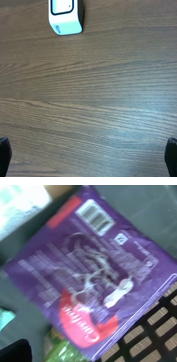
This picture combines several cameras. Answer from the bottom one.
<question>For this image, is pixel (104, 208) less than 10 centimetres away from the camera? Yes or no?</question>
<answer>no</answer>
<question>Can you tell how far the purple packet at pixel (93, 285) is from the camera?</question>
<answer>I'd estimate 17.6 centimetres.</answer>
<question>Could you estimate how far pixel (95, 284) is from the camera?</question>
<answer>About 17.6 centimetres.</answer>
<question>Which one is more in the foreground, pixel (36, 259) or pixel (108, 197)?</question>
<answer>Going with pixel (36, 259).</answer>
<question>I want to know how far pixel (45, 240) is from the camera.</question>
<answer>Roughly 19.3 centimetres.</answer>
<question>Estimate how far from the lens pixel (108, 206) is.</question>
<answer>I'd say 18.4 centimetres.</answer>
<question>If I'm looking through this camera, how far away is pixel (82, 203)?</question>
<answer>I'd estimate 18.6 centimetres.</answer>
